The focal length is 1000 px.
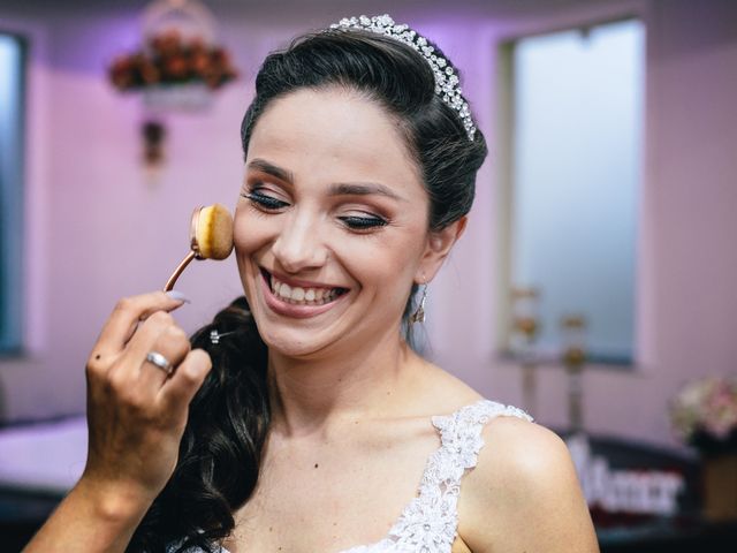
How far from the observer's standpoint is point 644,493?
3143mm

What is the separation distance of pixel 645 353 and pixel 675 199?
74 cm

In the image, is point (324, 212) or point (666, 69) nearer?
point (324, 212)

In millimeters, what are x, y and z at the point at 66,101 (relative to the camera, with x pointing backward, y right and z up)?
(-5715, -1725, 996)

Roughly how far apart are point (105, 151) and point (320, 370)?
4.62 meters

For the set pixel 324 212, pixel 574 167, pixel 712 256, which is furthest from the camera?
pixel 574 167

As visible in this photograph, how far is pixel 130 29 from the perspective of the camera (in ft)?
19.2

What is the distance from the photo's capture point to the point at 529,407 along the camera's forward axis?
521 centimetres

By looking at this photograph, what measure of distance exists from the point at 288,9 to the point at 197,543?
15.1 feet

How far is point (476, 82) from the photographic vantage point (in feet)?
18.2

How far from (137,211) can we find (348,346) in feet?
15.2

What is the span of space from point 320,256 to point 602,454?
2.88m

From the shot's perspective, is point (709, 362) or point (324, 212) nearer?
point (324, 212)

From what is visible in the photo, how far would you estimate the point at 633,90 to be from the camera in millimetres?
5020

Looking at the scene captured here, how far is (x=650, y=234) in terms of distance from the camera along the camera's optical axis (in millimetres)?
4789

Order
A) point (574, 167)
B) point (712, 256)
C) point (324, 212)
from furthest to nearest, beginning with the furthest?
point (574, 167) → point (712, 256) → point (324, 212)

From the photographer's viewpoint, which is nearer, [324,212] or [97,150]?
[324,212]

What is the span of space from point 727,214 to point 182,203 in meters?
3.07

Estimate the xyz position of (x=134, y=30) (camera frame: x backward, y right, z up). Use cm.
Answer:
(-587, -137, 144)

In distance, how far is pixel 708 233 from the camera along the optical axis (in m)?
4.54

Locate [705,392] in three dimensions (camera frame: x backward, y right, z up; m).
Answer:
(-3.40, 1.14, -0.39)

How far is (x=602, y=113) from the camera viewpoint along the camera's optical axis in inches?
203

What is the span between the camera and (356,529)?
1.42 m
